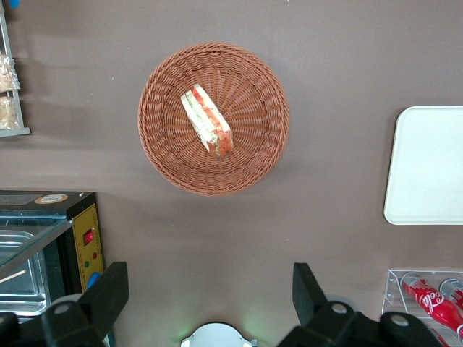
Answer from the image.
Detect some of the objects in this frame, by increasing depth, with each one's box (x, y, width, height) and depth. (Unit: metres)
1. wrapped sandwich: [181, 84, 53, 74], 0.483 m
2. black toaster oven: [0, 190, 103, 130], 0.527 m
3. packaged bread: [0, 97, 19, 32], 0.563 m
4. red soda bottle: [401, 273, 62, 68], 0.567 m
5. round wicker basket: [138, 43, 151, 153], 0.571 m
6. metal baking tray: [0, 226, 50, 91], 0.593 m
7. white tray: [384, 106, 79, 119], 0.621 m
8. clear plastic bin: [383, 270, 80, 77], 0.696 m

